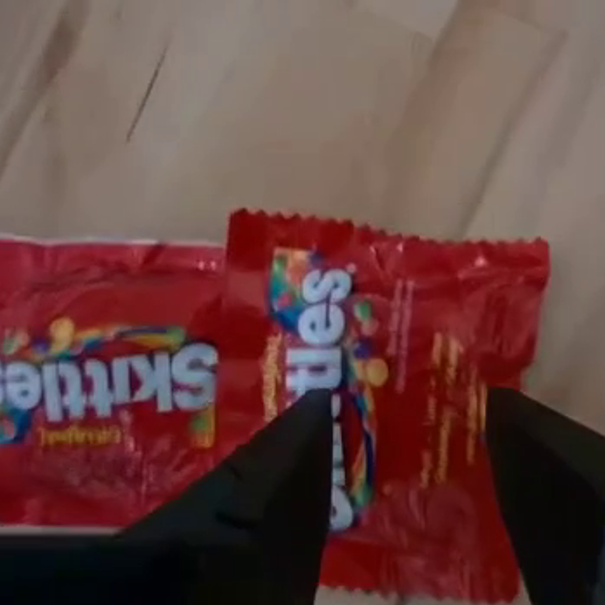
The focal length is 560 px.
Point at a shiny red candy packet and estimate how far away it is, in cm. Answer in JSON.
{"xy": [378, 314], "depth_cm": 12.2}
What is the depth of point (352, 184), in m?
0.13
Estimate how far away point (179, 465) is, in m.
0.13
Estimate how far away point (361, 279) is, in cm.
12.4
